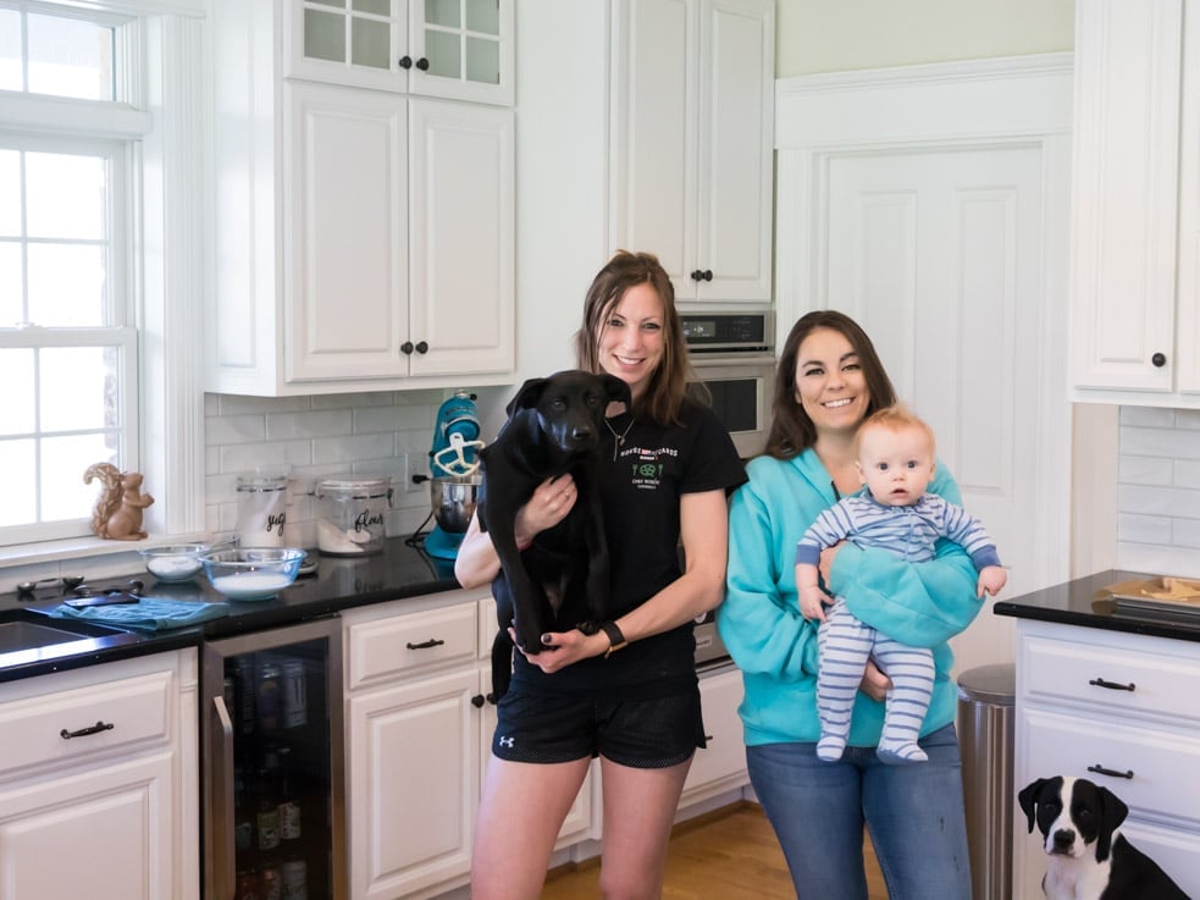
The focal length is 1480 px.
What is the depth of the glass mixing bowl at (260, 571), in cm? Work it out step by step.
Edges: (202, 567), (301, 567)
Actual size: about 22.1 cm
Apparent size = 301 - 202 = 99 px
Depth = focal length * actual size / apparent size = 1480 * 22.1 / 99 = 330.4 cm
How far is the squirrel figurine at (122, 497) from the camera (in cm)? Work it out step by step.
Edges: (111, 463), (111, 540)
Actual size: about 18.9 cm
Apparent size = 540 - 463 = 77 px
Depth = focal length * actual size / apparent size = 1480 * 18.9 / 77 = 363.3 cm
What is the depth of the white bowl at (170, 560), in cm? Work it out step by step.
Edges: (140, 555), (209, 548)
Actual size: about 16.7 cm
Apparent size = sqrt((209 - 140)^2 + (555 - 548)^2) = 69 px
Depth = focal length * actual size / apparent size = 1480 * 16.7 / 69 = 358.2 cm
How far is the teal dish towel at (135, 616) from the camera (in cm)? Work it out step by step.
Edges: (45, 614), (226, 614)
Actual size: about 38.4 cm
Apparent size = 226 - 45 = 181 px
Depth = focal length * actual size / apparent size = 1480 * 38.4 / 181 = 314.0 cm
